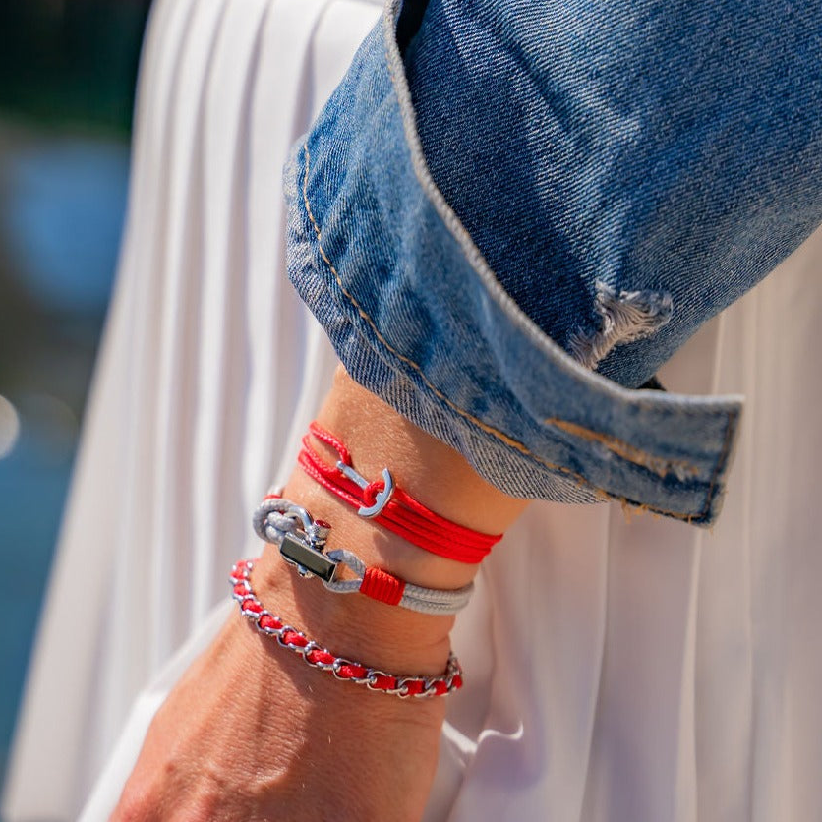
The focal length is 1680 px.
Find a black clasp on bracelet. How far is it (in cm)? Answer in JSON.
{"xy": [308, 547], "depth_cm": 45.5}
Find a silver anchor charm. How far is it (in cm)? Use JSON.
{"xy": [365, 484], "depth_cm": 45.3}
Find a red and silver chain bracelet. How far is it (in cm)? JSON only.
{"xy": [332, 660], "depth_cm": 45.6}
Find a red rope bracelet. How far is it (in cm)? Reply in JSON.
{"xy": [390, 503], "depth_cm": 44.8}
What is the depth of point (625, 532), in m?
0.484
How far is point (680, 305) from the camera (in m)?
0.414
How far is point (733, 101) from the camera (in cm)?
39.8
